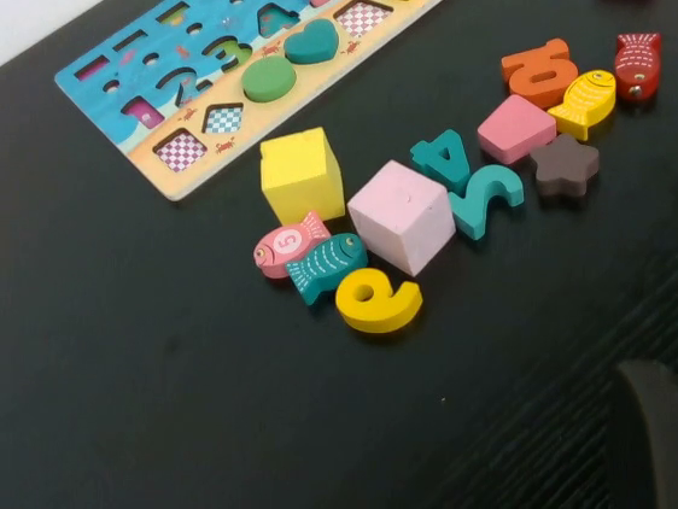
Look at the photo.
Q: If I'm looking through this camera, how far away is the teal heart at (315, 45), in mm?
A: The depth is 490 mm.
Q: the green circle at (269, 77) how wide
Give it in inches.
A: Somewhere near 1.4 in.
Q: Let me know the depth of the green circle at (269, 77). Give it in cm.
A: It's 48.6 cm away.
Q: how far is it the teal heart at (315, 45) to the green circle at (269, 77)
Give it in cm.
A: 3.8 cm or so.
